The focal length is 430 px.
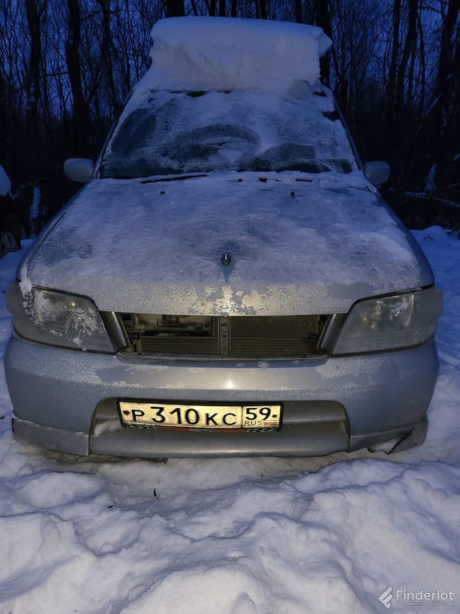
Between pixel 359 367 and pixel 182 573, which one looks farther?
pixel 359 367

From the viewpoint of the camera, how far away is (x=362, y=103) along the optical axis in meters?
19.7

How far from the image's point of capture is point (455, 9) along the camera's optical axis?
9359 mm

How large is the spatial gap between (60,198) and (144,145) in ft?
44.1

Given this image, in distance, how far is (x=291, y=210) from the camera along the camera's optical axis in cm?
177

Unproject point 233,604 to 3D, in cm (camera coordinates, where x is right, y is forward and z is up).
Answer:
(1, 111, -78)

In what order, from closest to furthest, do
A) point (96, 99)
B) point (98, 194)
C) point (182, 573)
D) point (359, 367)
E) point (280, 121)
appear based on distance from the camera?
point (182, 573) < point (359, 367) < point (98, 194) < point (280, 121) < point (96, 99)

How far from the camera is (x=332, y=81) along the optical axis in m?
17.8

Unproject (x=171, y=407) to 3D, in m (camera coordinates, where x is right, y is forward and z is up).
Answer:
(-0.19, 1.40, -0.33)

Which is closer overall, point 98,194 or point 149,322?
point 149,322

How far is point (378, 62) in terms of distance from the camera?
18922mm

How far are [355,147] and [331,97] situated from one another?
50 cm

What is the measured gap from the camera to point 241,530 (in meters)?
1.34

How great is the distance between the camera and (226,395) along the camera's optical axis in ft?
4.49

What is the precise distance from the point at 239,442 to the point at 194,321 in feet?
1.49

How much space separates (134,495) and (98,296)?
721 mm

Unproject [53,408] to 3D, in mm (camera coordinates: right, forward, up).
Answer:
(-597, 1442, -344)

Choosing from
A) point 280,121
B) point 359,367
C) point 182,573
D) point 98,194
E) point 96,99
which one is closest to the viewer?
point 182,573

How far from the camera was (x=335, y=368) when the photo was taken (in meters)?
1.39

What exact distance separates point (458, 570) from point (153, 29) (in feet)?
10.3

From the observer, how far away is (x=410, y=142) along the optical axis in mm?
13203

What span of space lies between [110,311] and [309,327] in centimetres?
71

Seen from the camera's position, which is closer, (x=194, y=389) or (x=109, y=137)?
(x=194, y=389)
